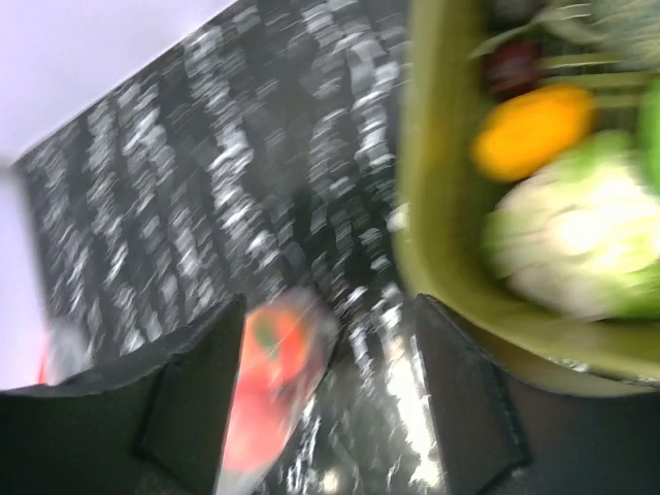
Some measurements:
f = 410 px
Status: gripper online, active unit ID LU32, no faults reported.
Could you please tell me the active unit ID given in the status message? The active unit ID is LU32.
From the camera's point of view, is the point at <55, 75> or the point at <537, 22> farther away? The point at <55, 75>
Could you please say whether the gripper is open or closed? It is open.
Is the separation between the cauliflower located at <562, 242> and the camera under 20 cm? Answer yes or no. No
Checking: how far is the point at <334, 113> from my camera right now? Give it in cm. 47 cm
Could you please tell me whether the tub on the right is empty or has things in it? It has several things in it.
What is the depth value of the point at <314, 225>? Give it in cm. 49 cm
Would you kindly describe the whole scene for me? A gripper is reaching over a dark, shiny surface with bright reflections, with red items in what looks like clear wrapping between its fingers. On the right is an olive-green tub holding a cauliflower, an orange item and other produce-like things. Part of a pale surface shows at the upper left, and the picture is rather blurry.
